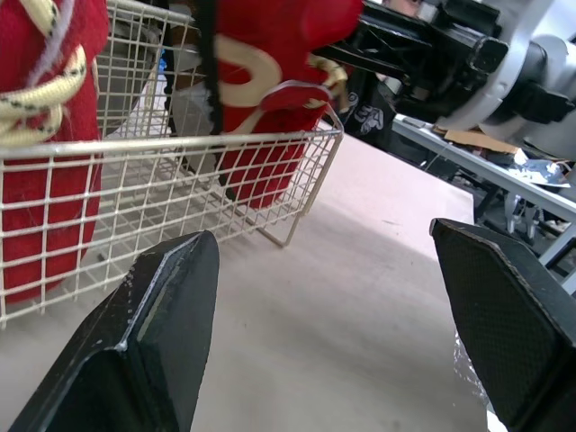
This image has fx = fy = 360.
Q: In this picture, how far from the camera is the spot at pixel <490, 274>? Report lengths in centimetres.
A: around 7.2 centimetres
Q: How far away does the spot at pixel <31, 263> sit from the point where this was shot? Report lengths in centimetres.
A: around 14.1 centimetres
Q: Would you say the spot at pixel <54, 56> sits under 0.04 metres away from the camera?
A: no
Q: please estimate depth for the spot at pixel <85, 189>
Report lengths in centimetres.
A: around 13.6 centimetres
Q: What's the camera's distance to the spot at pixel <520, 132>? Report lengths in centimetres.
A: around 20.2 centimetres
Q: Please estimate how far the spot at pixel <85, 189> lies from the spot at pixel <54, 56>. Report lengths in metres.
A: around 0.059 metres
